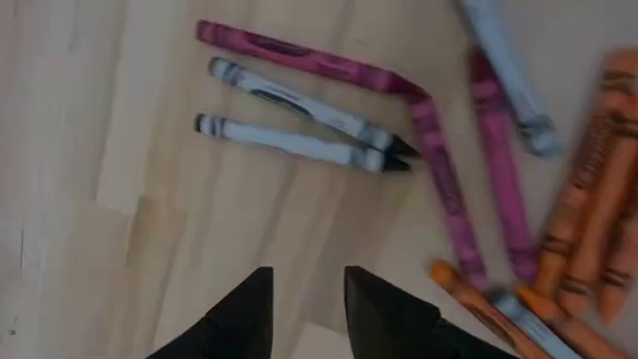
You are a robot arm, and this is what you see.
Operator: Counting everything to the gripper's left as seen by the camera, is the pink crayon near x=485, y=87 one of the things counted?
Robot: no
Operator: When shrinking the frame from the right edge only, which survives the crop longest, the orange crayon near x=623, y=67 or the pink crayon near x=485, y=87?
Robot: the pink crayon
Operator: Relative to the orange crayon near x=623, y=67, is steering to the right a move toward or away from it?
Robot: toward
